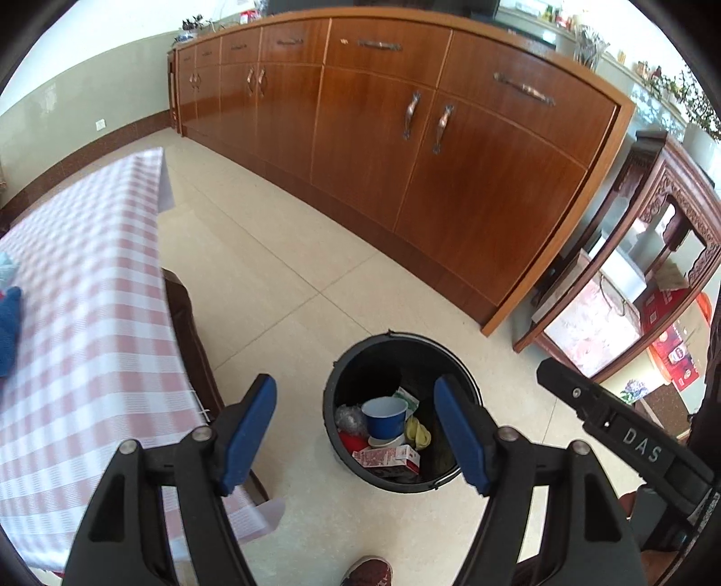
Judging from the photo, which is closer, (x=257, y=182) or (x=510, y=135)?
(x=510, y=135)

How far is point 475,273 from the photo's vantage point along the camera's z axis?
69.9 cm

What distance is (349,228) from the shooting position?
95.4 cm

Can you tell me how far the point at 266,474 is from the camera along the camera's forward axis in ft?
1.530

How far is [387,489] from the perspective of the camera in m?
0.284

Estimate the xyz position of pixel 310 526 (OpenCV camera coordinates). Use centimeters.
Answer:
(-8.2, 43.5, 41.3)

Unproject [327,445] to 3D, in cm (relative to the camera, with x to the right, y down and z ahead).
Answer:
(-5.1, 29.2, 52.8)

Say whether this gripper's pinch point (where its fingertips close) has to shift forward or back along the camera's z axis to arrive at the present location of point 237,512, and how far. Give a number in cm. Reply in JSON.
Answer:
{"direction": "back", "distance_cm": 3.3}

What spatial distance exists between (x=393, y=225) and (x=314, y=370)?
1.584 feet

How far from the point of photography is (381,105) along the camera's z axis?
0.580 meters

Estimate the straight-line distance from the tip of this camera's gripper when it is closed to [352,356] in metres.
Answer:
0.267

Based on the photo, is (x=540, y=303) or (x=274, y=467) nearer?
(x=274, y=467)

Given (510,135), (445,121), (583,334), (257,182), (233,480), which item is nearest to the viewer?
(233,480)

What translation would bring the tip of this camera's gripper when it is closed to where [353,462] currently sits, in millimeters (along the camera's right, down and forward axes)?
(2, 155, 169)

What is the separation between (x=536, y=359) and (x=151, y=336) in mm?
960

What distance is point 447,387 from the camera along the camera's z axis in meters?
0.103

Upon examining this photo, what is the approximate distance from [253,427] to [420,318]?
0.723 meters

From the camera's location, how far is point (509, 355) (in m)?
0.738

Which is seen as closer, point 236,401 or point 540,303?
point 236,401

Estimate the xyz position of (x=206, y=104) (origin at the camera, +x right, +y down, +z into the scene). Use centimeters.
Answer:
(-83.0, -114.9, 108.3)

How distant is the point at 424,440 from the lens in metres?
0.463

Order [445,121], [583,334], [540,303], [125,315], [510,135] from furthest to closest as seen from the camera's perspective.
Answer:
[540,303], [583,334], [445,121], [510,135], [125,315]

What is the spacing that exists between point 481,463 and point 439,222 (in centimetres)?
71.0

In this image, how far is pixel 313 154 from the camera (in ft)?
2.756

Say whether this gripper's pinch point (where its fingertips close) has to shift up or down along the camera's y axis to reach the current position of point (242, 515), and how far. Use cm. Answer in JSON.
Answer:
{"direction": "down", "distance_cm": 6.6}

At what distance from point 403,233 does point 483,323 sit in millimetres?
369

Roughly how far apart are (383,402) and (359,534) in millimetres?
294
